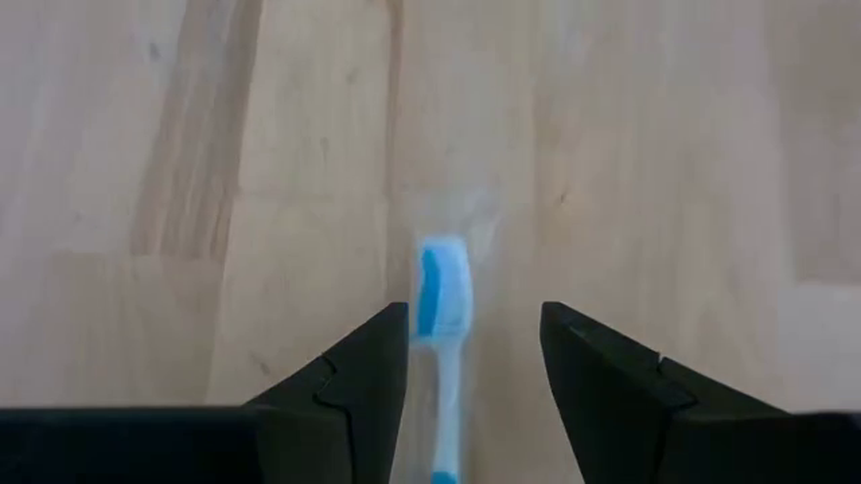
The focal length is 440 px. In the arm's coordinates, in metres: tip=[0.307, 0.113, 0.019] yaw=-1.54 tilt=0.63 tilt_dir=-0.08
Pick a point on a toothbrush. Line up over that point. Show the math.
Toothbrush: pixel (447, 280)
Going straight down, the gripper lands at: (464, 323)
Gap right in the image ~ -0.005 m
Gap up in the image ~ 0.013 m
Image right, in the arm's axes = (cos(yaw), sin(yaw)) = (cos(-1.54), sin(-1.54)) = (0.031, -1.000)
Image up, in the arm's axes = (-sin(yaw), cos(yaw)) = (1.000, 0.031)
Move = gap right * image right + gap up * image up = -0.005 * (0.031, -1.000) + 0.013 * (1.000, 0.031) = (0.013, 0.005) m
Target = tip + move = (0.307, 0.113) + (0.013, 0.005) = (0.320, 0.118) m
Distance to move = sqrt(0.013**2 + 0.005**2) = 0.014 m
Already lined up (within 0.02 m)? 0.014 < 0.02, so yes
